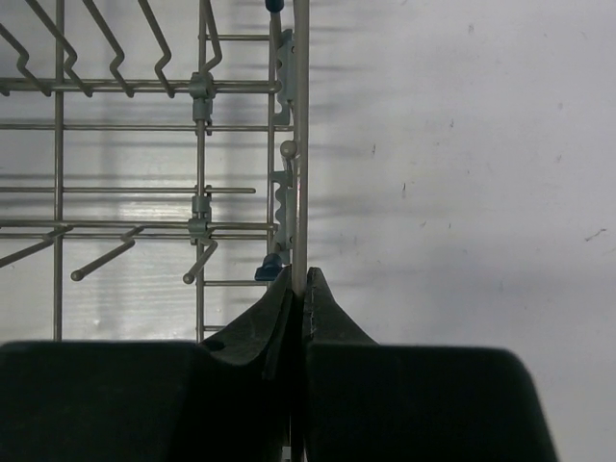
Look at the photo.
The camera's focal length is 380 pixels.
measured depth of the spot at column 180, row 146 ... 10.5 inches
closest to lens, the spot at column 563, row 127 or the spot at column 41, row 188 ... The spot at column 41, row 188
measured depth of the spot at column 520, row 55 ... 11.2 inches
